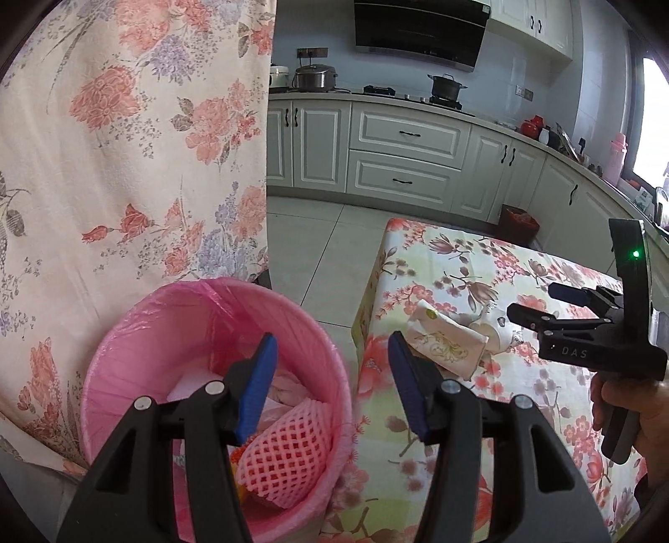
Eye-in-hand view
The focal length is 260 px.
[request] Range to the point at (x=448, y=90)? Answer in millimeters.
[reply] ~1258 mm
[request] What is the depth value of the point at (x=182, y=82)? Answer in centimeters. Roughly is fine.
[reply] ~24 cm
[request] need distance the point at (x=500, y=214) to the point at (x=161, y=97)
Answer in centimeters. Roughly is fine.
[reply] ~192 cm
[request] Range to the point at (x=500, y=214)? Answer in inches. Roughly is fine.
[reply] ~60 in
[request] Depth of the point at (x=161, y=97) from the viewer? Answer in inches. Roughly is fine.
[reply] ~8 in
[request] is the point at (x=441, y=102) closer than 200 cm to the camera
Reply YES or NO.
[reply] YES
